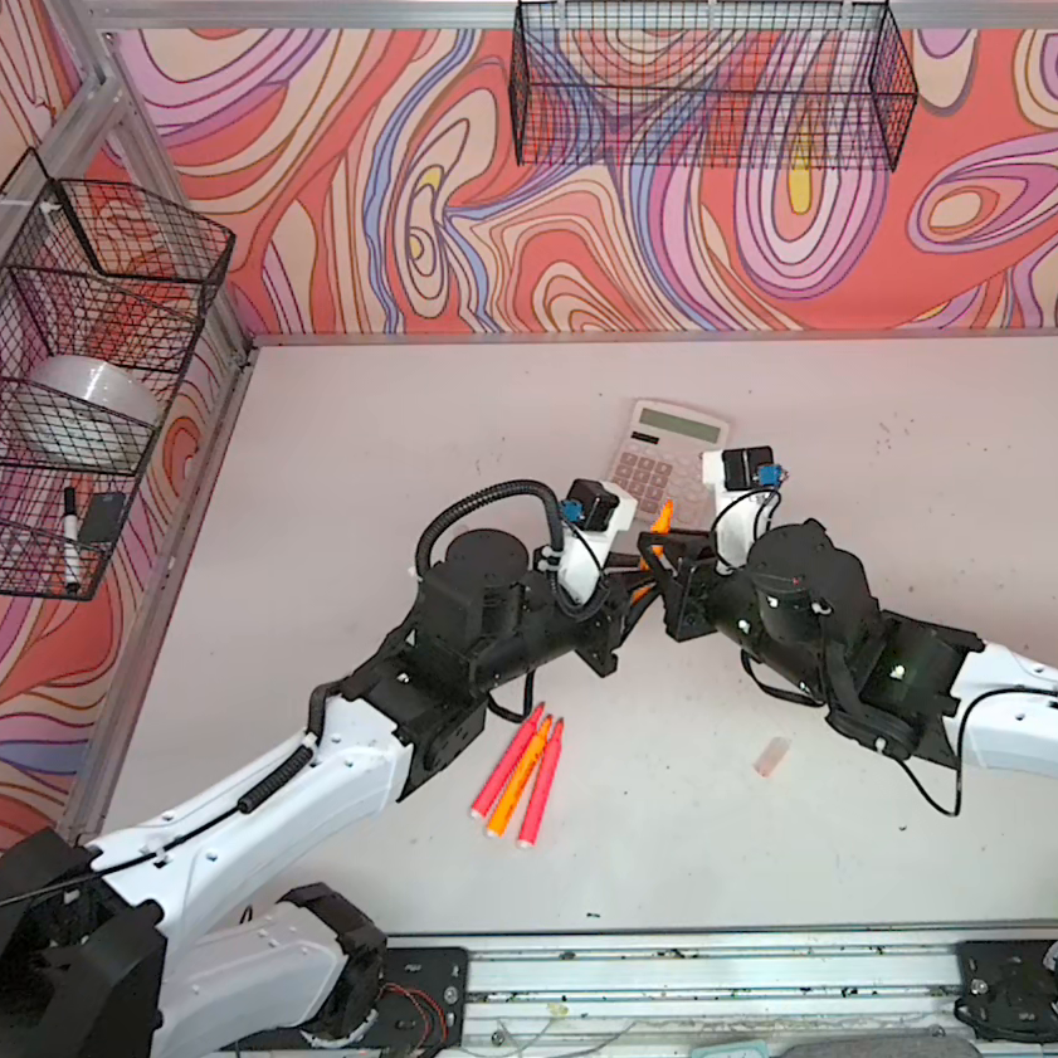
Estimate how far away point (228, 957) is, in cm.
54.7
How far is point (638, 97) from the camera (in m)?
1.04
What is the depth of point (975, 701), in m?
0.52
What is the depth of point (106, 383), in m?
0.75
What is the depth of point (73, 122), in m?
0.89
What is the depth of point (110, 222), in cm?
96.9
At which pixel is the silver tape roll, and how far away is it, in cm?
(77, 413), 70.9 cm
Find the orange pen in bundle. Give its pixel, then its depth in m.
(532, 749), 0.869 m
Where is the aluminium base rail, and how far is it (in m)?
(600, 1035), 0.735 m
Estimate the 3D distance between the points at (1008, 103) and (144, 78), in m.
0.95
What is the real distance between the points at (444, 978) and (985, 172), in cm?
101.4
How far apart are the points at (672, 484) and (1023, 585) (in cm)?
40.0
